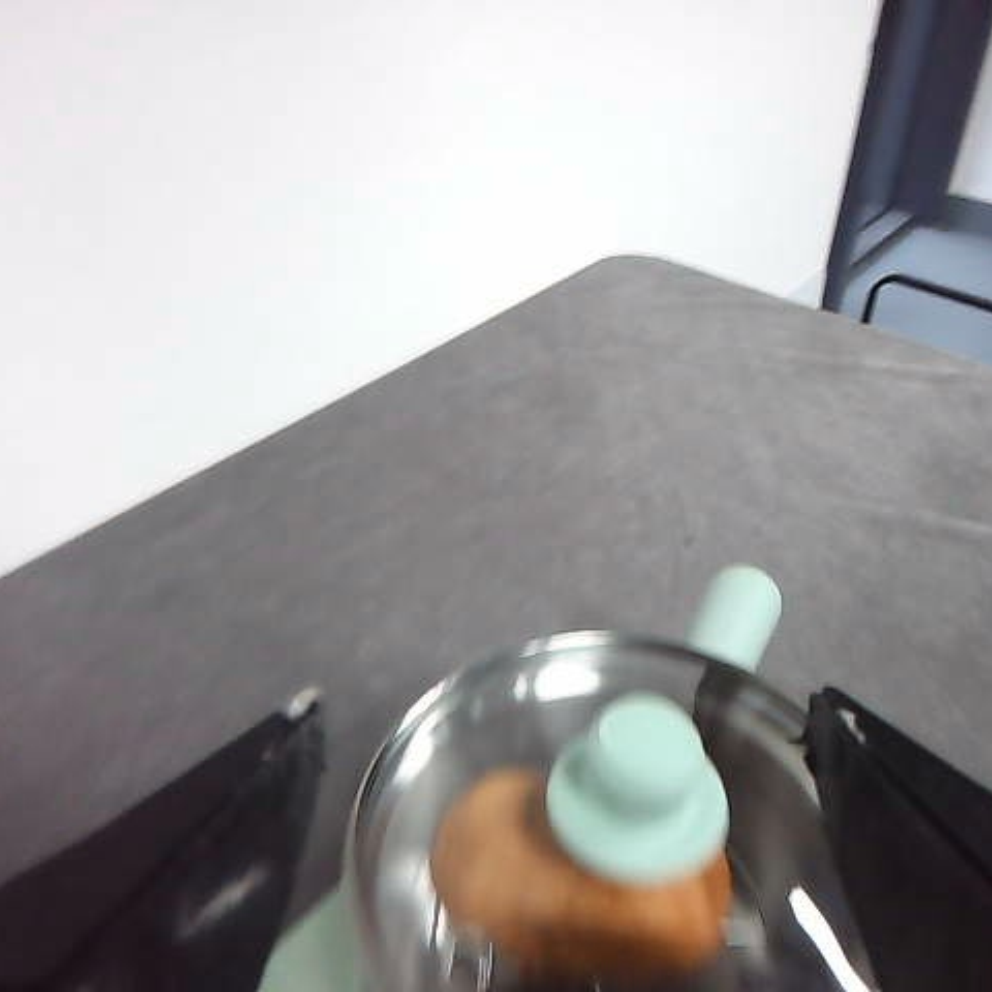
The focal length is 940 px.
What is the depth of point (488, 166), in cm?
72.4
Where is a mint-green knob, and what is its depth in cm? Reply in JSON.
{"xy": [637, 796], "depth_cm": 23.9}
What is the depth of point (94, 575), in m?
0.53
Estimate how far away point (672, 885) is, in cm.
27.1
